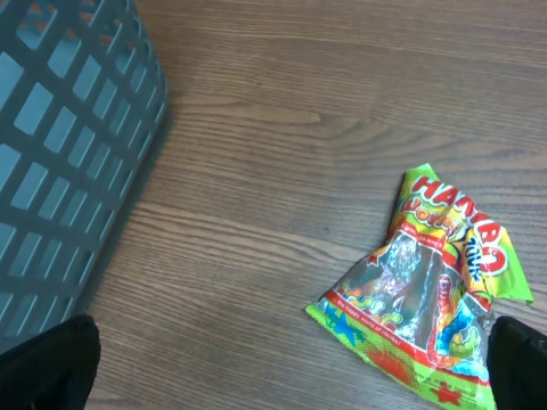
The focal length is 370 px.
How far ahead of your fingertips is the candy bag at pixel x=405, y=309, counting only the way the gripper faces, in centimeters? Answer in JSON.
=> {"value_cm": 13.5}
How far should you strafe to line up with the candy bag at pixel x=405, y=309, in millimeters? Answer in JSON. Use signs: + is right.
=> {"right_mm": 84}
